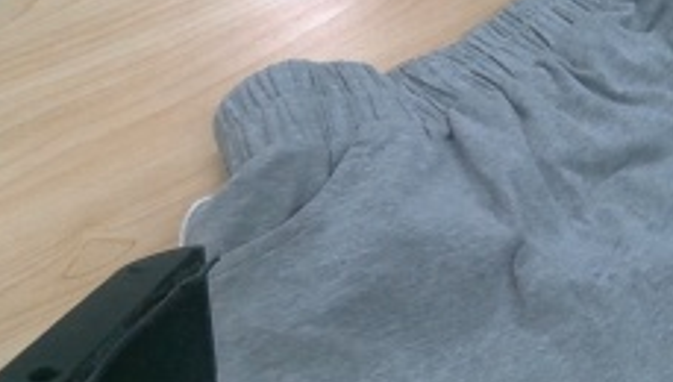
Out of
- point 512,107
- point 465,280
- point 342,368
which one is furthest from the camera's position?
point 512,107

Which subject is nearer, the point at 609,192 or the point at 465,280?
the point at 465,280

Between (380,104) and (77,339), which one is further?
(380,104)

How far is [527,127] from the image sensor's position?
0.313 m

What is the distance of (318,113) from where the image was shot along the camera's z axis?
291 mm

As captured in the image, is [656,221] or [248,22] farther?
[248,22]

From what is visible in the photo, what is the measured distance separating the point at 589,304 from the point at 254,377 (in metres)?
0.142

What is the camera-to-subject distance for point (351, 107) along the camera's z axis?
0.974 ft

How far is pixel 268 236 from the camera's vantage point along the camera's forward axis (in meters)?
0.254

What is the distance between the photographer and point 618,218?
293 mm

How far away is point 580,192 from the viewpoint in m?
0.294

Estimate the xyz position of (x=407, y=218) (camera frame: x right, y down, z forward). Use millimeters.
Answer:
(31, 12, 271)

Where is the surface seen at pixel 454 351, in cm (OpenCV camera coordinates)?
(4.7, 6.4, 24.7)

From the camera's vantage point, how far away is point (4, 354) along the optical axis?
0.255 m

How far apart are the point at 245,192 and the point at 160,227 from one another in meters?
0.054

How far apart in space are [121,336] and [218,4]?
33.4 cm

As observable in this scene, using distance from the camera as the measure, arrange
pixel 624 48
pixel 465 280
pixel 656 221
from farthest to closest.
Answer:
pixel 624 48
pixel 656 221
pixel 465 280

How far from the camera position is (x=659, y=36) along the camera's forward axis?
1.166 ft

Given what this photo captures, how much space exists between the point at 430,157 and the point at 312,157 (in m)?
0.059

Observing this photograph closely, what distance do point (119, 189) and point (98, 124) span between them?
42 mm

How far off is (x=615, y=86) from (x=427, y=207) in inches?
5.34

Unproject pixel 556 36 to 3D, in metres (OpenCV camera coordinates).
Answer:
(0.123, -0.086, 0.350)

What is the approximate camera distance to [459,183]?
0.950 feet
